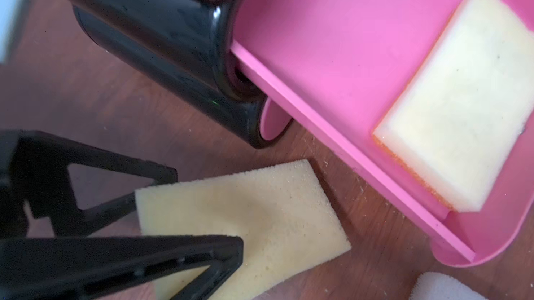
Operator: If every pixel's y were replaced by height minus y, which side would the pale yellow sponge land on, left or right? Return JSON.
Robot: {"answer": "right"}
Operator: Which way should the wrist camera pan, left or right, to push the pale yellow sponge out of the image soonest? Return JSON.
Robot: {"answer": "left"}
